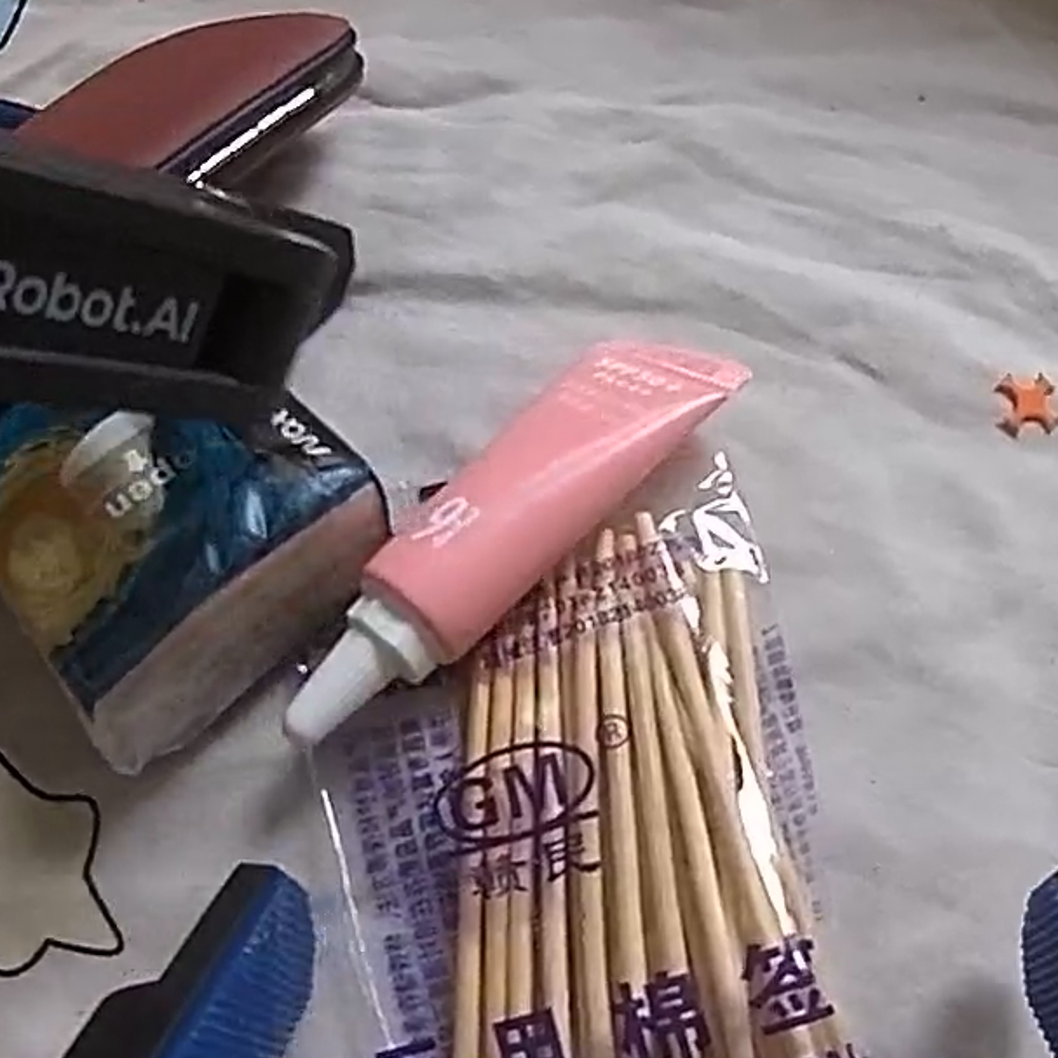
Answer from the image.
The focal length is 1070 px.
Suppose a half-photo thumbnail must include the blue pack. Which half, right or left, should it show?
left
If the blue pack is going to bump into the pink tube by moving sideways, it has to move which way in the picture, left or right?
right
